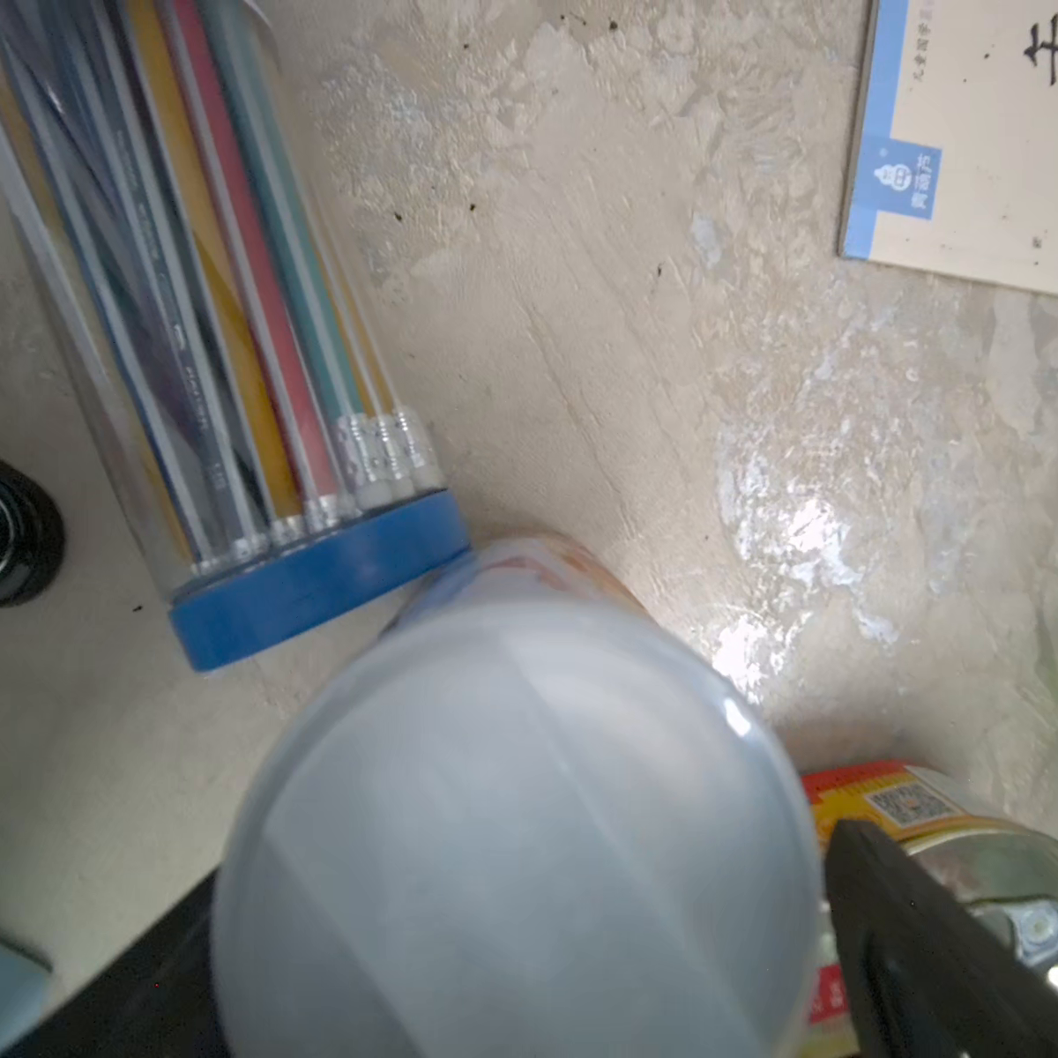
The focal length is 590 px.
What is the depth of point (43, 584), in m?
0.158
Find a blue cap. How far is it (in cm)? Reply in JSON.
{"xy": [282, 597], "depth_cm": 10.5}
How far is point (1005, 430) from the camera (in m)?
0.187
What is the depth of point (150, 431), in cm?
11.1
